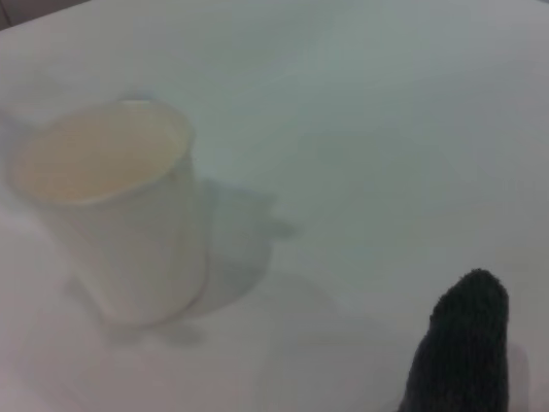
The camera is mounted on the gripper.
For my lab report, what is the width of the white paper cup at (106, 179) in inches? 2.4
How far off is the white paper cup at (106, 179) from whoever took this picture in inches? 11.2
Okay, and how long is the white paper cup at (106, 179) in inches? 4.0
